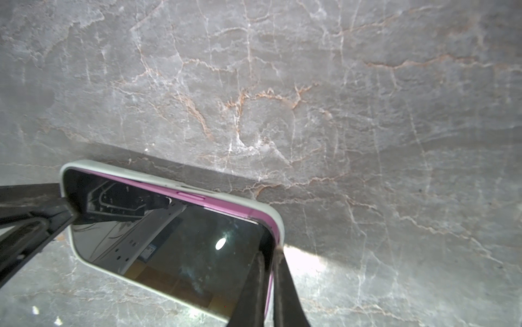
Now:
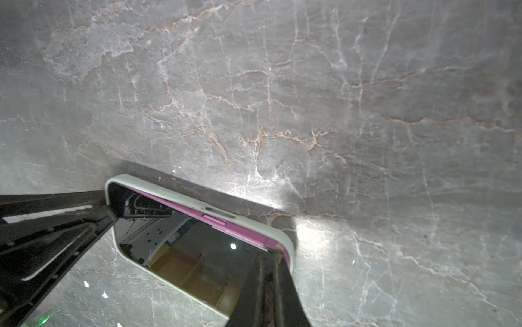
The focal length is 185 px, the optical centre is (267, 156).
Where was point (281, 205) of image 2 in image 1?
[266, 175]
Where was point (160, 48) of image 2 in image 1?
[133, 14]
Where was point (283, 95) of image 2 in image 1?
[264, 51]
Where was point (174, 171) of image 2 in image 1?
[146, 149]
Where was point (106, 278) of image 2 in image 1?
[62, 297]
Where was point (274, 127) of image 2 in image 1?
[255, 87]
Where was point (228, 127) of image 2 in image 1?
[206, 92]
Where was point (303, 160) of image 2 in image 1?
[287, 119]
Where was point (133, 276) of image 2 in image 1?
[95, 290]
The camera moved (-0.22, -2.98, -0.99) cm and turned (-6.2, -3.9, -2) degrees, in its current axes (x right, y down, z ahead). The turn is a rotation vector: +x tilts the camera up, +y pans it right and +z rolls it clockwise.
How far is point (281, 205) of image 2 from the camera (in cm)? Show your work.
In image 1: (266, 175)
Lens distortion: small
Without the rotation = (266, 175) rotated by (6.2, 3.9, 2) degrees = (278, 155)
Disparity in y = 155 - 205 = -50 px
Pixels from centre = 155 - 156 = -1 px
Depth = (focal length · move down - pixels from centre · move ahead) / disparity = (185 · (-2.98) - (-1) · (-0.99)) / (-50) = (-551.3 - 0.99) / (-50) = -552.29 / (-50) = 11.0 cm
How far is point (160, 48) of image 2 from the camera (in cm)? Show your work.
In image 1: (133, 14)
Lens distortion: small, but non-square pixels can throw off triangulation
Depth ≈ 11.4 cm
